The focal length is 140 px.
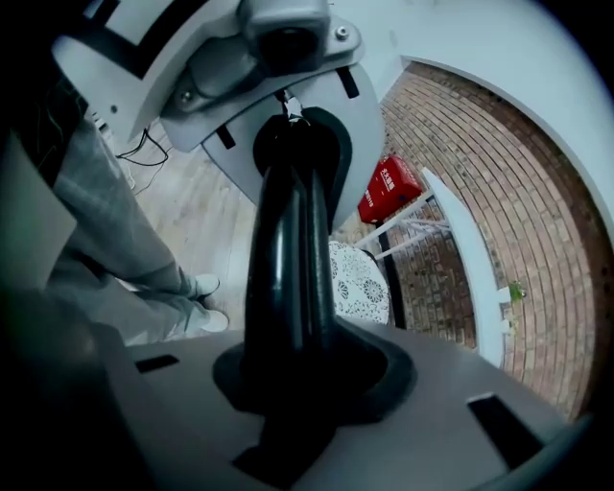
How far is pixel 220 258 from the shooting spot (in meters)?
0.714

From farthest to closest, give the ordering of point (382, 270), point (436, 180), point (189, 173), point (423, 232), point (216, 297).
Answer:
point (382, 270) → point (189, 173) → point (423, 232) → point (216, 297) → point (436, 180)

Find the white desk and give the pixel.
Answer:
[470,259]

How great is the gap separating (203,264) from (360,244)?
2.889 ft

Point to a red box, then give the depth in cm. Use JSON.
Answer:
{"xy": [392, 187], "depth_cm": 94.0}

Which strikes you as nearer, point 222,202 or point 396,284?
point 222,202

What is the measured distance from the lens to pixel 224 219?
31.60 inches

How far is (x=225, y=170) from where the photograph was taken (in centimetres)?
8.0

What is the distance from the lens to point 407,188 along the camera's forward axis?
34.59 inches

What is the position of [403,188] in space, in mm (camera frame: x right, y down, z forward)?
(653, -379, 883)

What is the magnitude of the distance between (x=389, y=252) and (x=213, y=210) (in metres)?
1.256

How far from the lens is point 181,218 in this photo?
0.698 metres

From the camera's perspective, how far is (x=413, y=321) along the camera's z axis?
0.838 m

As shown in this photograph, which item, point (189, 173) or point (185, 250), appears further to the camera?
point (189, 173)

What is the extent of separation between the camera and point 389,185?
3.173 ft

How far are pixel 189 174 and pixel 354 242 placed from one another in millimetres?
1372

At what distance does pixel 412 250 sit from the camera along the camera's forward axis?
954mm

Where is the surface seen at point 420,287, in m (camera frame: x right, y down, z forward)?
(0.770, 0.317, 0.846)

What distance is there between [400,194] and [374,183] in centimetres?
26.5
